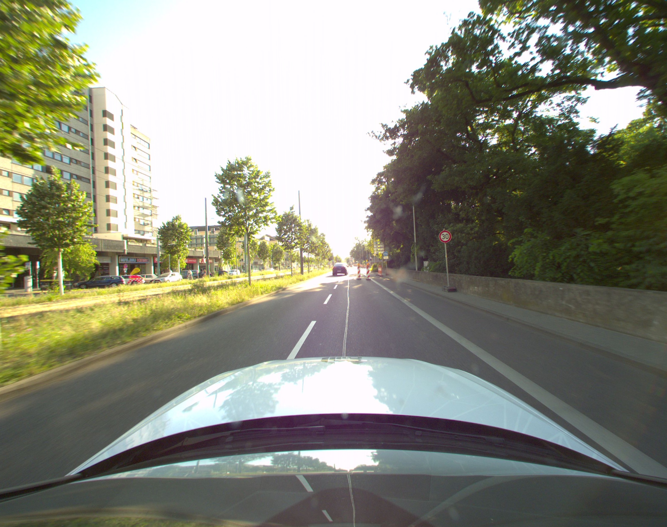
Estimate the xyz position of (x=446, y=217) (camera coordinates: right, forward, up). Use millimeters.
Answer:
(6282, 14494, 2571)

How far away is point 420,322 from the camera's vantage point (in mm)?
6471

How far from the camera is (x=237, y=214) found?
12.9m

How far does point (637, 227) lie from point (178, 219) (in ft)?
96.2

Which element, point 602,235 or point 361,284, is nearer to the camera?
point 602,235

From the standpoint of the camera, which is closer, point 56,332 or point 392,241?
point 56,332

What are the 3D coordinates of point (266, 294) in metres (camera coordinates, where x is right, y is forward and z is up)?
(-3.59, 12.51, -1.60)

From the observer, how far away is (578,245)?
22.6 feet

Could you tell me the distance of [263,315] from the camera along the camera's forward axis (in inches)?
304

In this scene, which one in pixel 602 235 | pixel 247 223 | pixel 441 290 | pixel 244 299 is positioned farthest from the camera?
pixel 247 223

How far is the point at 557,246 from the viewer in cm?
722

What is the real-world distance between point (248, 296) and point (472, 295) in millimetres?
9594

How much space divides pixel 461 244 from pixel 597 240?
7925mm

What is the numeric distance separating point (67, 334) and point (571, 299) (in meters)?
10.7

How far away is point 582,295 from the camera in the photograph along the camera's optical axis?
5.37m

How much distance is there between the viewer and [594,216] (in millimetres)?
6325

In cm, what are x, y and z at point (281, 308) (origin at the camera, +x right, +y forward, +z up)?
(-203, 894, -163)

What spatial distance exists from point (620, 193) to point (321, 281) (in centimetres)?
1985

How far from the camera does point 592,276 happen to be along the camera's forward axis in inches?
237

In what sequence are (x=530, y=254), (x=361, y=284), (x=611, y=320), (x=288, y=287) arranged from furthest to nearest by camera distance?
(x=361, y=284), (x=288, y=287), (x=530, y=254), (x=611, y=320)

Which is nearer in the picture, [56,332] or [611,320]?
[611,320]

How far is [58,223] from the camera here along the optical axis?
13732 mm

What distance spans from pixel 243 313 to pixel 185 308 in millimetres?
1698
